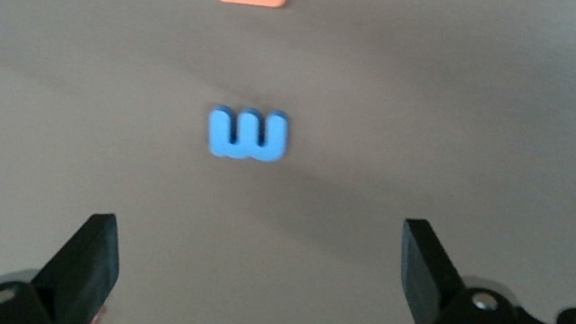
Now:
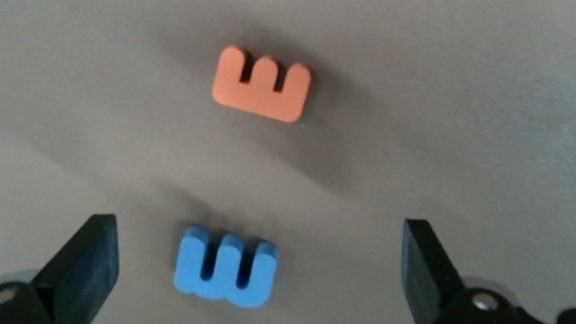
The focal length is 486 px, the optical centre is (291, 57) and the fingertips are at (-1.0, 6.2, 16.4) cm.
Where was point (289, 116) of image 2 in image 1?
[275, 2]
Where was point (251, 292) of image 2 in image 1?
[270, 148]
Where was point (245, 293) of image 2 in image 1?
[265, 150]
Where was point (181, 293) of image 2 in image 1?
[217, 157]
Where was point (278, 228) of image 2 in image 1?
[284, 96]
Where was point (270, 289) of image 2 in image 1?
[284, 145]
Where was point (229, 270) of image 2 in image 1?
[250, 134]
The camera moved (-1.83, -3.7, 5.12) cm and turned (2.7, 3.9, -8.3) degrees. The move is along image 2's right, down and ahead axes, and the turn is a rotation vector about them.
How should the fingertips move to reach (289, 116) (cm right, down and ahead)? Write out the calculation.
In image 1: (275, 2)
Lens distortion: small
With the camera's turn undone = (275, 2) rotated by (-2.7, -3.9, 8.3) degrees = (248, 21)
Shift in y = 21 − 116 = -95 px
Pixels from centre = 21 − 57 = -36 px
Depth = (focal length × move down − pixels from centre × move ahead) / shift = (486 × (-3.7) − (-36) × 5.12) / (-95) = (-1798.2 − (-184.32)) / (-95) = -1613.88 / (-95) = 17.0 cm
Right of the camera = (x − centre x) × depth / focal length = (289 − 291) × 17.0 / 486 = -0.1 cm
Down from the camera = (y − centre y) × depth / focal length = (116 − 57) × 17.0 / 486 = 2.1 cm
From the fingertips = (right, down, depth) − fingertips = (-0.1, 2.1, 17.0) − (-1.0, 6.2, 16.4) = (0.9, -4.1, 0.6) cm
Would the fingertips close on that exact spot? no
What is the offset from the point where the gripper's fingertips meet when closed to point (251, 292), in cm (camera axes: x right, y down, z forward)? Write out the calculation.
In image 1: (270, 148)
Lens distortion: small
With the camera's turn undone = (270, 148) rotated by (-2.7, -3.9, 8.3) degrees = (222, 166)
Shift in y = 166 − 292 = -126 px
Pixels from centre = 166 − 57 = 109 px
Depth = (focal length × move down − pixels from centre × move ahead) / shift = (486 × (-3.7) − 109 × 5.12) / (-126) = (-1798.2 − 558.08) / (-126) = -2356.28 / (-126) = 18.7 cm
Right of the camera = (x − centre x) × depth / focal length = (251 − 291) × 18.7 / 486 = -1.5 cm
Down from the camera = (y − centre y) × depth / focal length = (292 − 57) × 18.7 / 486 = 9.0 cm
From the fingertips = (right, down, depth) − fingertips = (-1.5, 9.0, 18.7) − (-1.0, 6.2, 16.4) = (-0.5, 2.8, 2.3) cm
Would the fingertips close on that exact spot? no
